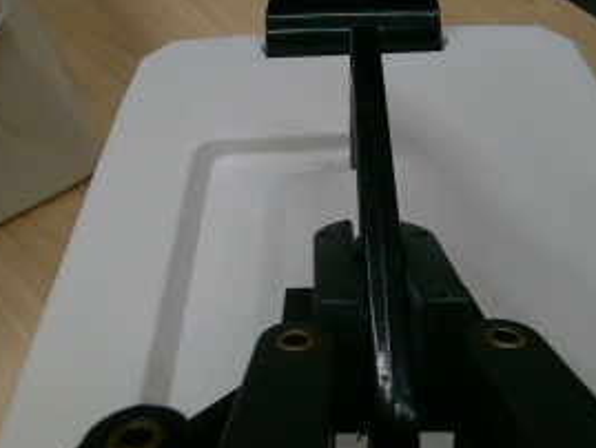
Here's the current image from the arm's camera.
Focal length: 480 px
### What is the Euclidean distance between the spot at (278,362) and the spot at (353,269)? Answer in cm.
Approximately 2.8 centimetres.

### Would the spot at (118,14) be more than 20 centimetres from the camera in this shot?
yes

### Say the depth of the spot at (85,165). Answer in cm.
Depth: 28.8 centimetres.

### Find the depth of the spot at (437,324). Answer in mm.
About 75 millimetres.

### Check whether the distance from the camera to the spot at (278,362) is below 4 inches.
yes

